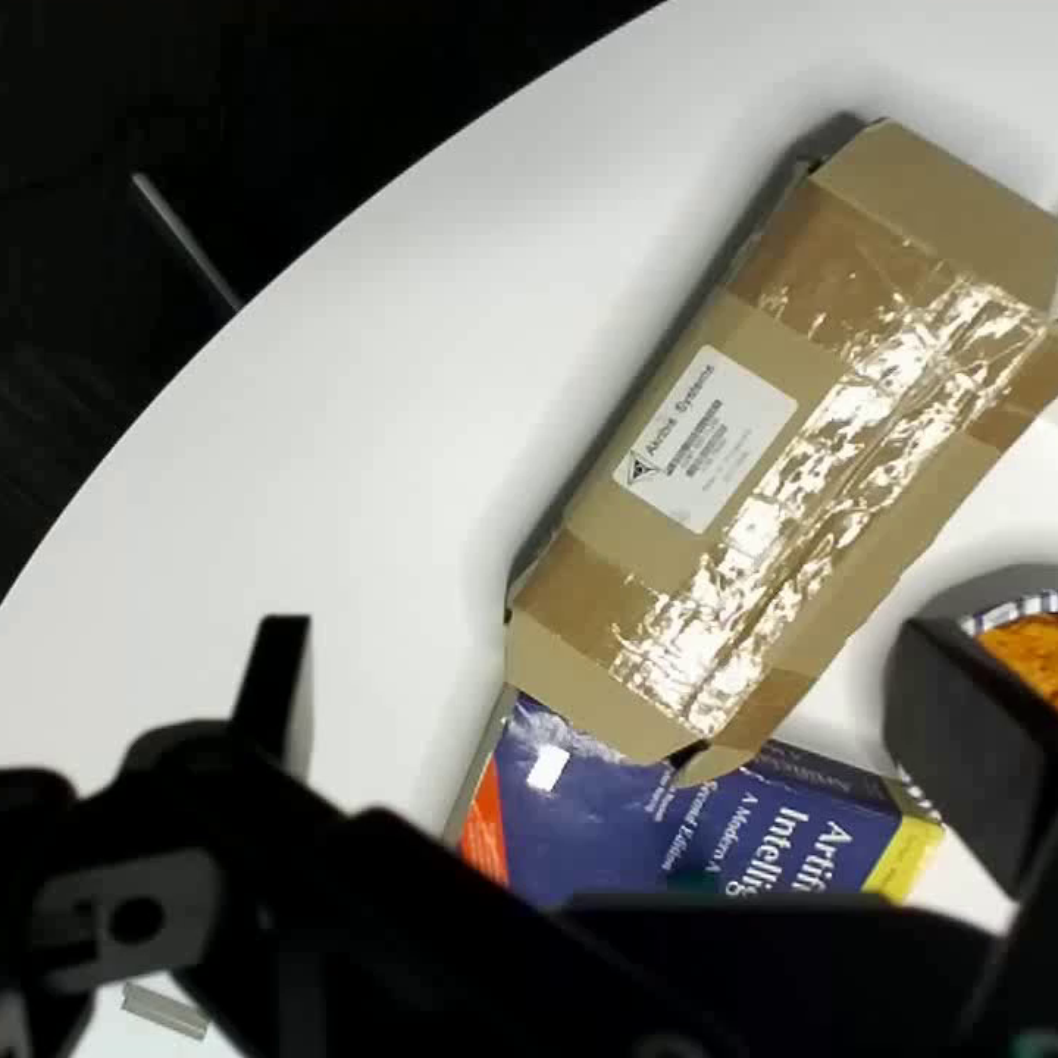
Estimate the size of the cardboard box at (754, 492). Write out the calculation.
True size: about 31.2 cm
Edge pixels: (565, 715), (1011, 191)
Apparent size = sqrt((1011 - 565)^2 + (715 - 191)^2) = 688 px
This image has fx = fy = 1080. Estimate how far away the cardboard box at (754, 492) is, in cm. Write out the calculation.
Depth = focal length * true size / apparent size = 1080 * 31.2 / 688 = 49.0 cm
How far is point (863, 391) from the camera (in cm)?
47.5
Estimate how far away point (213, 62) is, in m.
1.24
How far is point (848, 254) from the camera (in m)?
0.46
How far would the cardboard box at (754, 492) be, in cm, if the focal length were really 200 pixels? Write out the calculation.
Depth = focal length * true size / apparent size = 200 * 31.2 / 688 = 9.1 cm
